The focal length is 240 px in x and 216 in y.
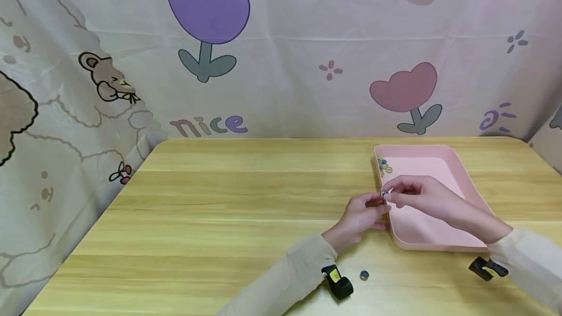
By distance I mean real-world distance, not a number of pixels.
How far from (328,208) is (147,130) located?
0.52 metres

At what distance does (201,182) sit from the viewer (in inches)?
22.81

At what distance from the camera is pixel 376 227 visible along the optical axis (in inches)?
17.60

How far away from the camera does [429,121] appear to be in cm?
59.2

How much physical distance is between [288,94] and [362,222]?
1.154 ft

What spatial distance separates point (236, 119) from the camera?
2.101 feet

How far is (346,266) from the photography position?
1.362ft

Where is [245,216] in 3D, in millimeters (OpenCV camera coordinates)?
(-70, 130, 501)

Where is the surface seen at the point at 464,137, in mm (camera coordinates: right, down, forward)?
(496, -60, 606)

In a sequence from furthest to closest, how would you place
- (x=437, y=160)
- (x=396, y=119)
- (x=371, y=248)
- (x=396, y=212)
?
(x=396, y=119), (x=437, y=160), (x=396, y=212), (x=371, y=248)

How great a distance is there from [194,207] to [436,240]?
469mm

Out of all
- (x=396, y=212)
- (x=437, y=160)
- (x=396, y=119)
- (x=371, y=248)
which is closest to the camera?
(x=371, y=248)

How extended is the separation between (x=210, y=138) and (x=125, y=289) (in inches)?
16.06

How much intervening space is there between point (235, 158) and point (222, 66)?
0.818ft

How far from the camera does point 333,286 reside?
0.36 meters

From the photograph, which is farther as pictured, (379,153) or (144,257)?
(379,153)

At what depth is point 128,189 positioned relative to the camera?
593 millimetres

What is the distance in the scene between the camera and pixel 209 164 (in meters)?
0.63

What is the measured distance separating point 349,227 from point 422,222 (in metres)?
0.18

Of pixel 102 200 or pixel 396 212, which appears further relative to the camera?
pixel 102 200

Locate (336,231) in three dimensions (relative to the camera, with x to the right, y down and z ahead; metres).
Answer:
(0.087, 0.129, 0.384)

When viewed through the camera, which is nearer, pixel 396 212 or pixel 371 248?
pixel 371 248

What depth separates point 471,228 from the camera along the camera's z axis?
0.986ft
